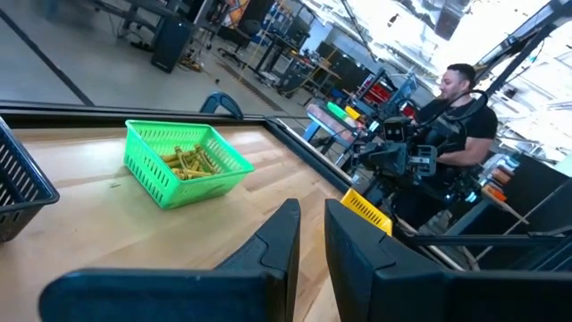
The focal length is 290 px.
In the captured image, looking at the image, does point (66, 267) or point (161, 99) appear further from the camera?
point (161, 99)

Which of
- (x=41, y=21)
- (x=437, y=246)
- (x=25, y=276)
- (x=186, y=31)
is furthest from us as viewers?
(x=186, y=31)

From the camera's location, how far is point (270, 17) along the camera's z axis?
15.242 ft

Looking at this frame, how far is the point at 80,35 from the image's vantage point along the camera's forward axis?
9.301ft

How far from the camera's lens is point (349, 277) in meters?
0.076

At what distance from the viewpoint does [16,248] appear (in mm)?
220

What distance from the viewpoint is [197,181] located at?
33.3 centimetres

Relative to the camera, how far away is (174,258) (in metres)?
0.297

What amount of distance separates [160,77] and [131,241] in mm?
3343

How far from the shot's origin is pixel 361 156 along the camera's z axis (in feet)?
1.922

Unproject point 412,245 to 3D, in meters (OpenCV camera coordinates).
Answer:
(0.314, 0.207, 0.726)

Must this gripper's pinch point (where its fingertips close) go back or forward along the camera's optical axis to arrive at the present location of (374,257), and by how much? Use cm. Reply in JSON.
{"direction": "back", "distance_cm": 4.6}

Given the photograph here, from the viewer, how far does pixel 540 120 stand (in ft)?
12.360

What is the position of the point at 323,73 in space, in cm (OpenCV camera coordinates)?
(57.7, -142.8, 461.8)

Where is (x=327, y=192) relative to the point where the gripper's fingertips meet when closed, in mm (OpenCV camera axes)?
(87, 53, 599)

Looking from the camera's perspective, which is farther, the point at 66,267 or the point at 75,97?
the point at 75,97

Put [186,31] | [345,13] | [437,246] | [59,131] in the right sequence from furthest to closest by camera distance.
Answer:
[345,13]
[186,31]
[437,246]
[59,131]

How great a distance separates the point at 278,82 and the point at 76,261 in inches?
191.66

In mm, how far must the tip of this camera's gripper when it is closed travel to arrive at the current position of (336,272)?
27

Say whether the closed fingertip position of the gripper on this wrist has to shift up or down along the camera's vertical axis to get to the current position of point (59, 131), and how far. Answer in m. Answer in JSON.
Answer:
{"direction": "up", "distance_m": 0.058}

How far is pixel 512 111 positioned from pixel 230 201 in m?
4.720

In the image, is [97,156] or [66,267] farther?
[97,156]

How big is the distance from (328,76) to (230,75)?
1705 mm

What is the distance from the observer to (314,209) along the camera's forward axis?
23.06 inches

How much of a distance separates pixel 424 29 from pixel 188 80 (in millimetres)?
3255

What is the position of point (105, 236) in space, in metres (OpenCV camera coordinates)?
(-0.172, 0.069, 0.271)

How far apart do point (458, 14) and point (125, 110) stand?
4.458 meters
